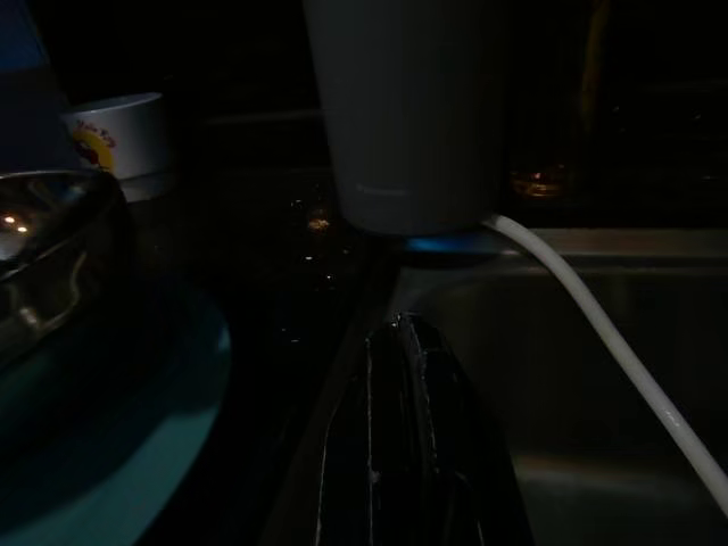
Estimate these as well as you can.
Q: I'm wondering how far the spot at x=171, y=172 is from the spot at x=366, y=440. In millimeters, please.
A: It's about 393 mm.
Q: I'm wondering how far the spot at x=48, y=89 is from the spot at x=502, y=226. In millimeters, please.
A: It's about 401 mm.
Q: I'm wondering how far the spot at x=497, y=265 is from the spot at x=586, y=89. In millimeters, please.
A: It's about 120 mm.
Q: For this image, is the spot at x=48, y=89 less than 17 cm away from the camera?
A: no
